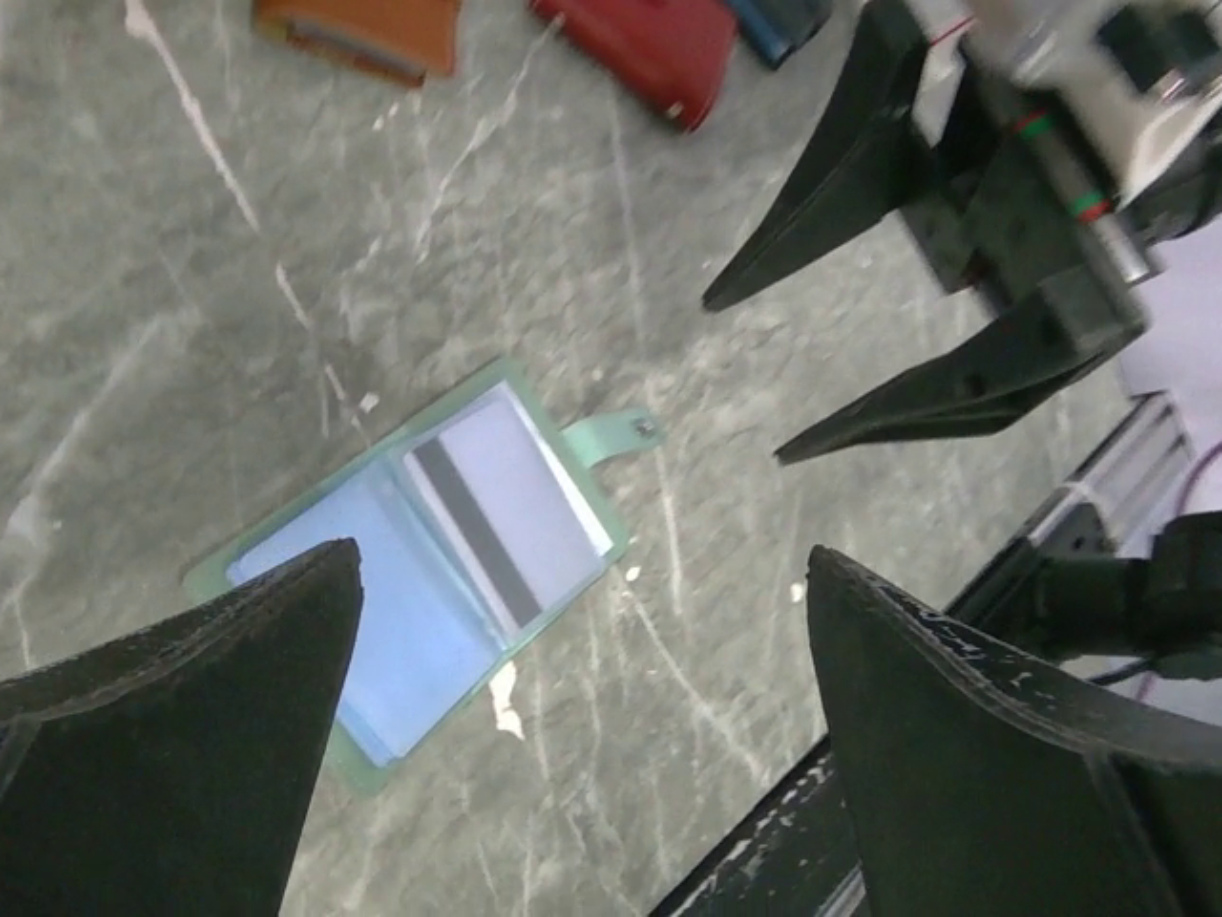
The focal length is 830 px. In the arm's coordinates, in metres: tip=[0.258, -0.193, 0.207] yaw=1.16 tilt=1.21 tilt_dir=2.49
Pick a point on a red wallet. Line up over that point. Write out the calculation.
Red wallet: pixel (659, 39)
Spot straight below the gripper: (315, 616)
Gap right in the image ≈ 0.130 m
Gap up in the image ≈ 0.292 m
Image right, in the arm's axes = (cos(yaw), sin(yaw)) = (cos(1.16), sin(1.16)) = (0.399, 0.917)
Image up, in the arm's axes = (-sin(yaw), cos(yaw)) = (-0.917, 0.399)
Move = gap right × image right + gap up × image up = 0.130 × (0.399, 0.917) + 0.292 × (-0.917, 0.399) = (-0.216, 0.236) m
New position = tip + move = (0.258, -0.193) + (-0.216, 0.236) = (0.042, 0.043) m
Distance to move = √((-0.216)² + 0.236²) = 0.320 m
Already lined up (within 0.02 m)? 0.320 ≥ 0.02, so no
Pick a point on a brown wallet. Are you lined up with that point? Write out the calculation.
Brown wallet: pixel (382, 37)
Spot straight below the gripper: (315, 616)
Gap right in the image ≈ -0.004 m
Gap up in the image ≈ 0.233 m
Image right, in the arm's axes = (cos(yaw), sin(yaw)) = (cos(1.16), sin(1.16)) = (0.399, 0.917)
Image up, in the arm's axes = (-sin(yaw), cos(yaw)) = (-0.917, 0.399)
Move = gap right × image right + gap up × image up = -0.004 × (0.399, 0.917) + 0.233 × (-0.917, 0.399) = (-0.215, 0.089) m
New position = tip + move = (0.258, -0.193) + (-0.215, 0.089) = (0.043, -0.104) m
Distance to move = √((-0.215)² + 0.089²) = 0.233 m
Lined up (within 0.02 m)? 0.233 ≥ 0.02, so no
